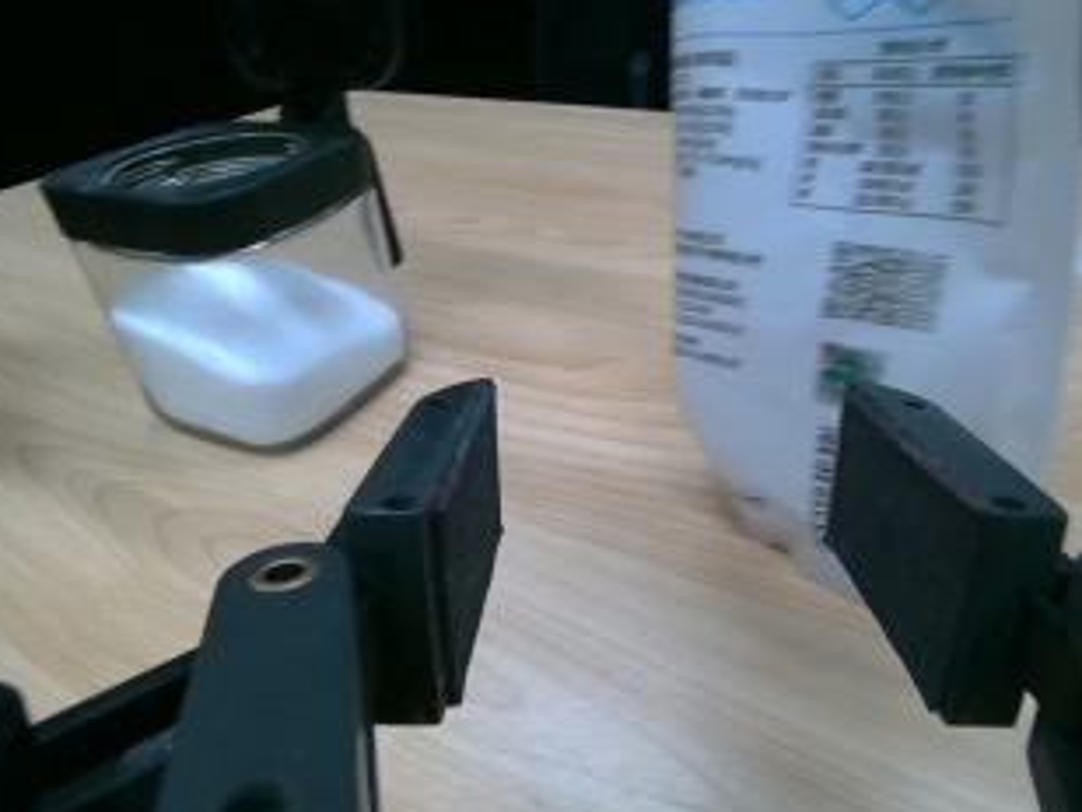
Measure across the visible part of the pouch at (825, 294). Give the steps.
Actual size ~ 7.5 cm
Opposite edges: (674, 294), (1069, 294)
Size in pixels = 1069 - 674 = 395 px
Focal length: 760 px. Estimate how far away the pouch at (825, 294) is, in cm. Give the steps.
Distance = focal length * actual size / size in pixels = 760 * 7.5 / 395 = 14.4 cm
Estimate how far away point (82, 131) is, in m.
0.881
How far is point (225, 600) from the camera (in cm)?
6.6
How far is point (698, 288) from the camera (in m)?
0.165
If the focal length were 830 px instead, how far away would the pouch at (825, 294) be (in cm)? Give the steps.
Distance = focal length * actual size / size in pixels = 830 * 7.5 / 395 = 15.8 cm
